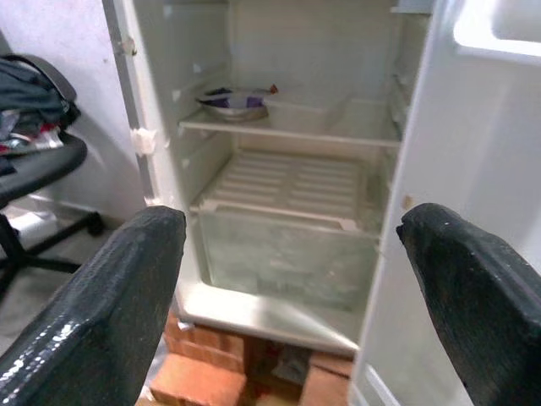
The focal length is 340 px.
| distance camera to the small dish at (233, 102) (centimeters) | 61 |
| camera range to the surface at (167, 65) (centimeters) | 55 |
| closest between the surface at (144, 142) and the surface at (232, 148) | surface at (144, 142) |
| the surface at (371, 206) camera depth (centimeters) | 65 |
| range the small dish at (233, 102) to the surface at (232, 148) (centimeters) | 25 |
| distance from camera to the surface at (461, 25) (centimeters) | 24 |
| the surface at (127, 52) compared to the surface at (266, 330), nearer | surface at (127, 52) |
